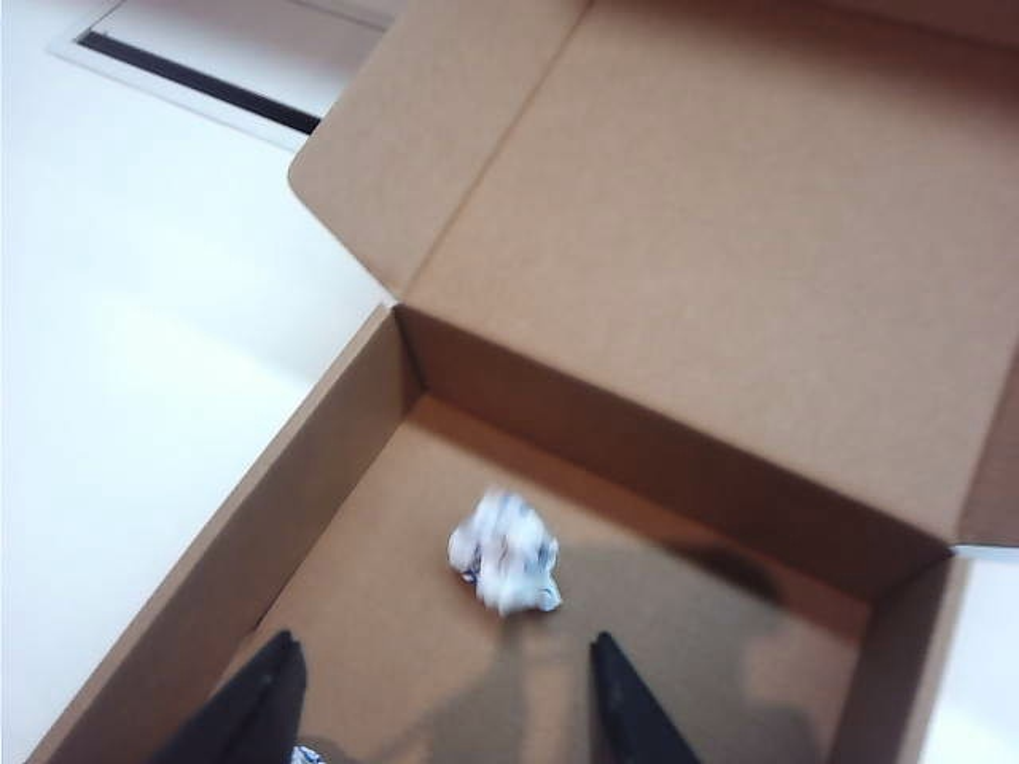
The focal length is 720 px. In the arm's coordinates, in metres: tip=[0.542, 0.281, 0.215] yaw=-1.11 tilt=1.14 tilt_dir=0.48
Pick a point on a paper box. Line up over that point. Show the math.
Paper box: at (694, 250)
Where the gripper would land: below the picture
Error right in the picture ~ 0.063 m
Error up in the picture ~ 0.162 m
Picture right, in the arm's axes = (cos(yaw), sin(yaw)) = (cos(-1.11), sin(-1.11)) = (0.445, -0.896)
Picture up, in the arm's axes = (-sin(yaw), cos(yaw)) = (0.896, 0.445)
Move = error right * picture right + error up * picture up = 0.063 * (0.445, -0.896) + 0.162 * (0.896, 0.445) = (0.173, 0.016) m
Goal = tip + move = (0.542, 0.281) + (0.173, 0.016) = (0.715, 0.297) m
Length of the move = sqrt(0.173**2 + 0.016**2) = 0.174 m
Lined up before moving (within 0.02 m)? 0.174 >= 0.02, so no
